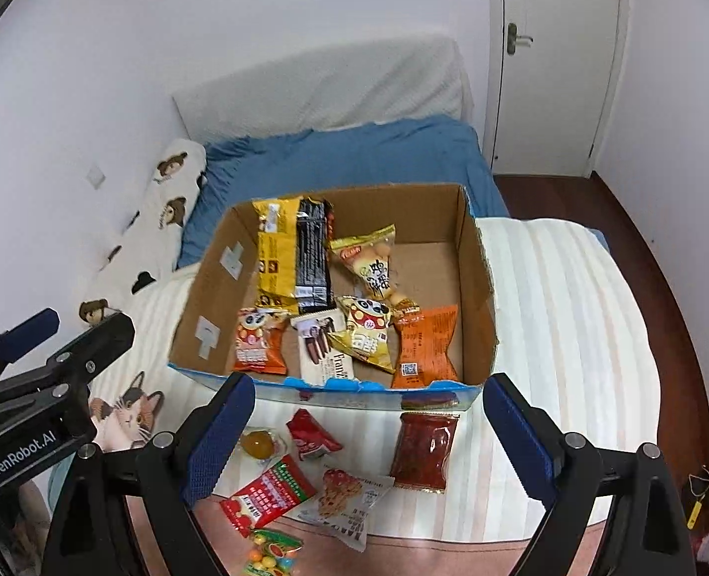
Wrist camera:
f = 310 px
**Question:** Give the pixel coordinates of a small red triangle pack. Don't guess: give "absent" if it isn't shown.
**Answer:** x=313, y=436

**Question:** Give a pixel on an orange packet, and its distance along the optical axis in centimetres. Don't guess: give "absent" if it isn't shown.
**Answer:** x=427, y=341, 30.9 cm

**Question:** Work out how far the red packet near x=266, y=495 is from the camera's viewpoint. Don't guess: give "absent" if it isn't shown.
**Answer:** 28.1 cm

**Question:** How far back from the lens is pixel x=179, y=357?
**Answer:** 29.3 cm

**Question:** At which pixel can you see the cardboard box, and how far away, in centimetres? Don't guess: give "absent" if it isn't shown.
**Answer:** x=477, y=272, 28.6 cm

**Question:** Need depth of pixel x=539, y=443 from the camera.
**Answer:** 6.6 cm

